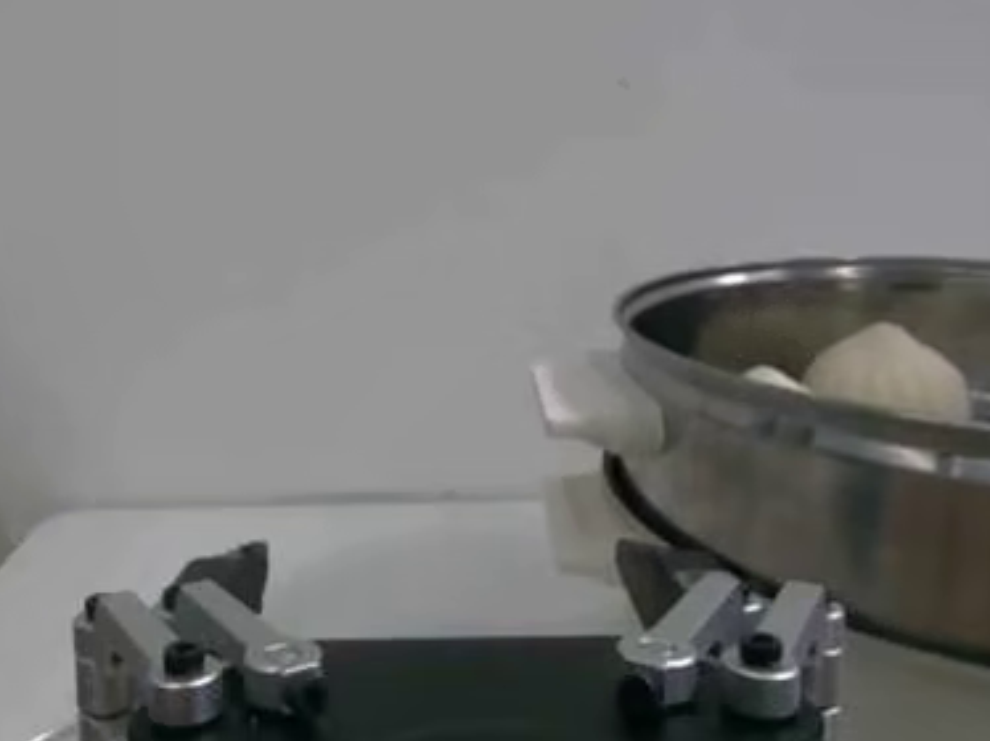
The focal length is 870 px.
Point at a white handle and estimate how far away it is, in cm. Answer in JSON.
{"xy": [599, 408], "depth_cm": 33.5}
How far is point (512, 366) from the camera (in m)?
0.68
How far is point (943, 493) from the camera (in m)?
0.24
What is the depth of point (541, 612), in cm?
54.9
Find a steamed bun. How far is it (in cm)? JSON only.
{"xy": [877, 369], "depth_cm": 41.2}
